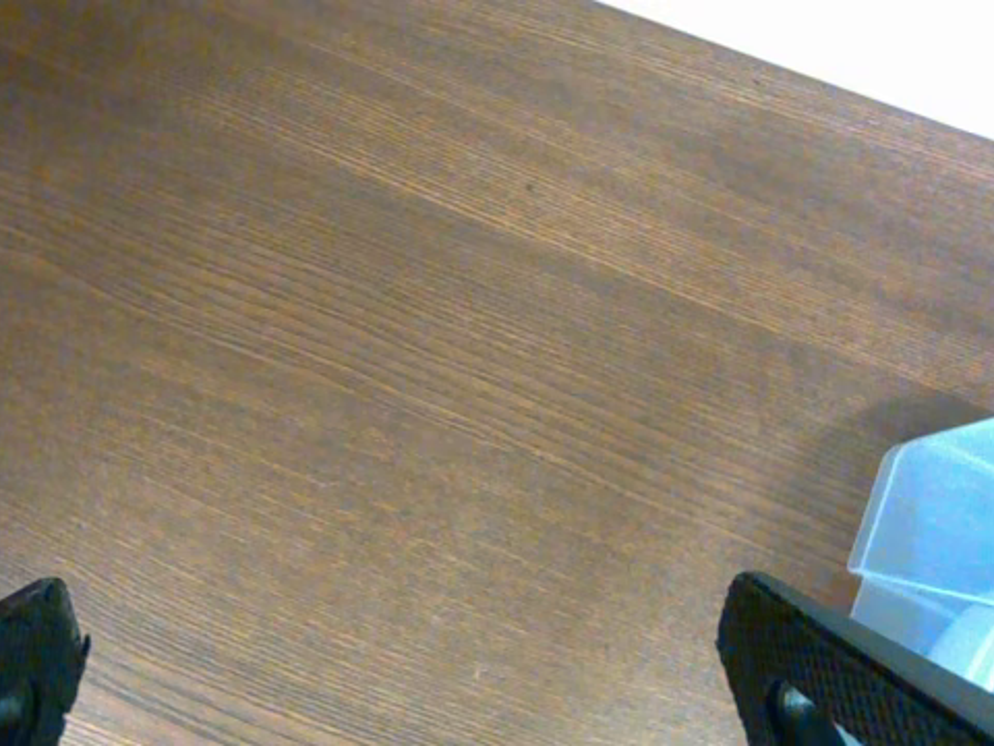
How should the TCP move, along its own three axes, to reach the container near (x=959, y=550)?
right 253 mm / down 135 mm / forward 169 mm
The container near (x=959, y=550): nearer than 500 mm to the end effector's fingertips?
yes
